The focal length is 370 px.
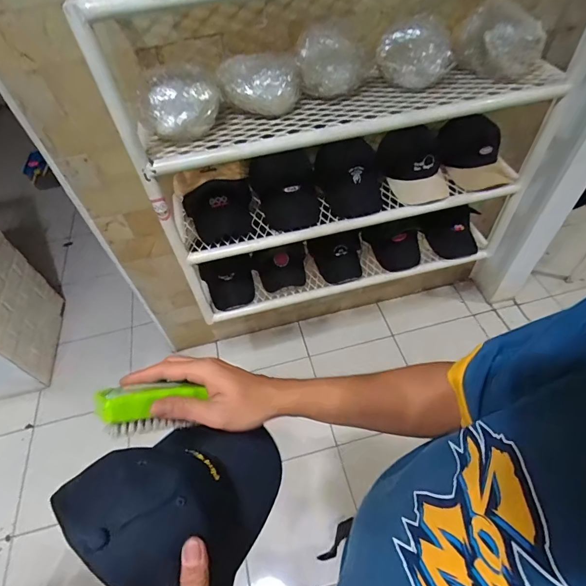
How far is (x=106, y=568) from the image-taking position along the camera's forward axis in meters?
0.28

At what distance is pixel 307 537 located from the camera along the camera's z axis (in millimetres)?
1249

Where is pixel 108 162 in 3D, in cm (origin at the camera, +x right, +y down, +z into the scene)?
(-48.1, -34.1, 97.4)

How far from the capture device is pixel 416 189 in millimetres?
1020

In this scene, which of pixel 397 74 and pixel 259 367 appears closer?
pixel 397 74

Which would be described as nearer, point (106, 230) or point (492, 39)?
point (492, 39)

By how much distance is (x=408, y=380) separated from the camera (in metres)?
0.40

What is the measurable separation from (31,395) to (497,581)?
1.90 meters

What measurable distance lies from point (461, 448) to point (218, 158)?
2.241ft

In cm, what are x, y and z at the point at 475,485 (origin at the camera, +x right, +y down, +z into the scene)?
(13.1, 13.8, 26.8)

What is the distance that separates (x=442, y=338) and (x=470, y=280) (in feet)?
1.25

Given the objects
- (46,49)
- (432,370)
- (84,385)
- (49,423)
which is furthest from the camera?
(84,385)

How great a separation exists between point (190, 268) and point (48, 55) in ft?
1.74

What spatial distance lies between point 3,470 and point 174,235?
131.0cm

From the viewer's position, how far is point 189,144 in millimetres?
778

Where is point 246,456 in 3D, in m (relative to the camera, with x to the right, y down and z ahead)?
(-0.054, 0.191, 0.436)

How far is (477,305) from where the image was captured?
183.6 centimetres

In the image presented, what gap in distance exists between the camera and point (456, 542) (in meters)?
0.26

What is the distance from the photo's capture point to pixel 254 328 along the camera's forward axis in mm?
1773

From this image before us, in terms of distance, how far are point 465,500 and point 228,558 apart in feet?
0.80

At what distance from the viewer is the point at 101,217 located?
1112 millimetres

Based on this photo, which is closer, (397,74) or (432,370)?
(432,370)

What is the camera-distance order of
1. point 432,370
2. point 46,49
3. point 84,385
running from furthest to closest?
point 84,385, point 46,49, point 432,370
